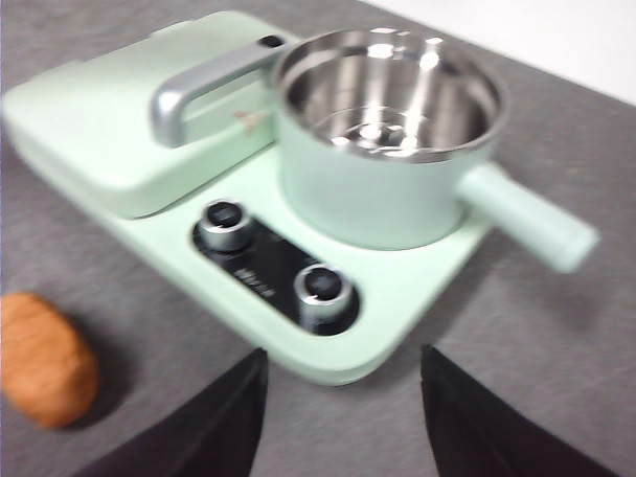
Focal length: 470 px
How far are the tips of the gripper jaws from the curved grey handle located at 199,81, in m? ~0.271 m.
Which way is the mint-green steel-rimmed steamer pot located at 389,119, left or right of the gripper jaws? Right.
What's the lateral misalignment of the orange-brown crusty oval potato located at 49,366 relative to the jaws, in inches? Left: 6.6 in.
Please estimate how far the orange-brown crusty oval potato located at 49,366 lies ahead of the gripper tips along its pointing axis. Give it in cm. ~12.3 cm.
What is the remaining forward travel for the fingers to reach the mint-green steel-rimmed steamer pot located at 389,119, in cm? ~28.6 cm.
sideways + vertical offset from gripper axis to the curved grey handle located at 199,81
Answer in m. Left: 0.100 m and up: 0.062 m.
